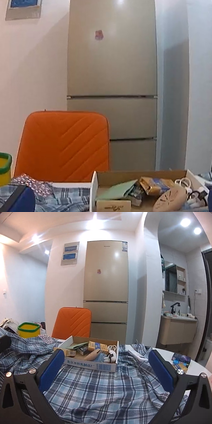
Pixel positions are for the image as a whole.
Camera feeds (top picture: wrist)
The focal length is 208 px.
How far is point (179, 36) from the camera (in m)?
1.411
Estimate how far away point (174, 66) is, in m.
1.532
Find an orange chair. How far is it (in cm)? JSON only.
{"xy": [63, 144], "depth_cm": 73.3}
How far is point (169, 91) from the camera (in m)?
1.656
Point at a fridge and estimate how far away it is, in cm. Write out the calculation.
Position in the image: (112, 67)
Opposite edges: (67, 69), (157, 70)
Apparent size = √((157 − 67)² + (70 − 69)²) = 90 px
Actual size ≈ 52.0 cm
Distance = focal length × actual size / apparent size = 208 × 52.0 / 90 = 120.2 cm
